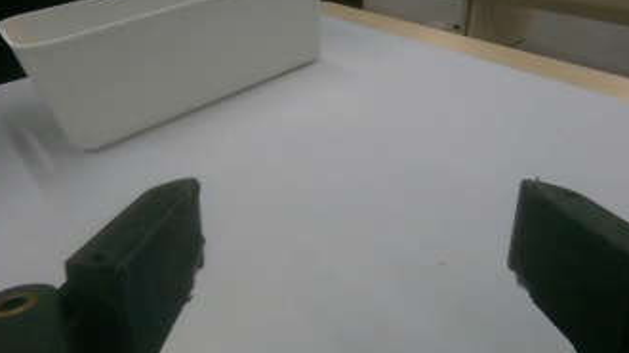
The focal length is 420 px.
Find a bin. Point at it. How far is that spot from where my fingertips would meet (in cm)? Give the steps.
Where the fingertips would meet: at (352, 205), depth: about 11.2 cm
Bin: at (174, 50), depth: about 33.3 cm
Ahead = object depth - fingertip depth = 33.3 - 11.2 = 22.1 cm
Right of the fingertips: about -12.5 cm
Down from the fingertips: about -10.8 cm
Distance = sqrt(ahead^2 + right^2 + down^2) = sqrt(22.1^2 + (-12.5)^2 + (-10.8)^2) = 27.6 cm
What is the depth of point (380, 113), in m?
0.354
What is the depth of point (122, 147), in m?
0.335
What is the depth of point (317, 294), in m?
0.220
